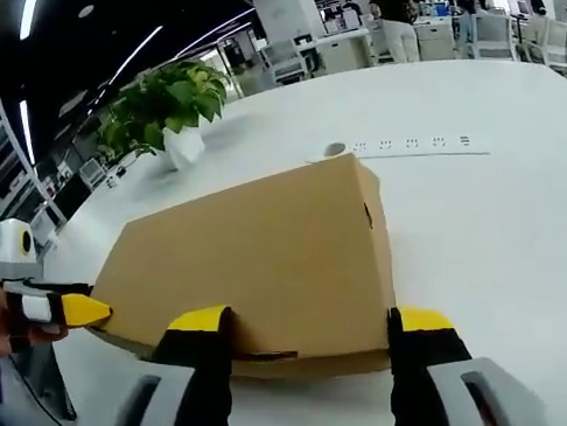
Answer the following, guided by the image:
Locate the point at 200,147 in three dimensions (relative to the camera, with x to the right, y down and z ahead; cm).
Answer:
(-24.5, -18.6, 66.8)

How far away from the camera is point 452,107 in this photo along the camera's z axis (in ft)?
1.148

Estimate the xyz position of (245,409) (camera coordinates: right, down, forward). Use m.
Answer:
(-0.037, 0.165, 0.157)

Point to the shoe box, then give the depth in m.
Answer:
[257,259], 0.139 m

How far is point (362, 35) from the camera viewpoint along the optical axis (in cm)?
225.6

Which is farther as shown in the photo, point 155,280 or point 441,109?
point 441,109

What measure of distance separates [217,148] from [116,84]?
253.76 inches

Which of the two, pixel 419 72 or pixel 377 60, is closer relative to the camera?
pixel 419 72

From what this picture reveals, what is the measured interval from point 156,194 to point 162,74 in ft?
1.021

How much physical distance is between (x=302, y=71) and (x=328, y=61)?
0.369 metres

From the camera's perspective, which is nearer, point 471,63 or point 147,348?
point 147,348

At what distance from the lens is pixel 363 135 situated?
38.9 cm

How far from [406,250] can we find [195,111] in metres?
0.573

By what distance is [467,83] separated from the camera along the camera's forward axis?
0.402 meters

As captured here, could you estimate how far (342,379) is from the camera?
0.496ft

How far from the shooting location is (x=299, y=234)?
14.0 cm

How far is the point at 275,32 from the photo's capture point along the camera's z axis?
4281 mm

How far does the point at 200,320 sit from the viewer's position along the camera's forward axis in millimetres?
99
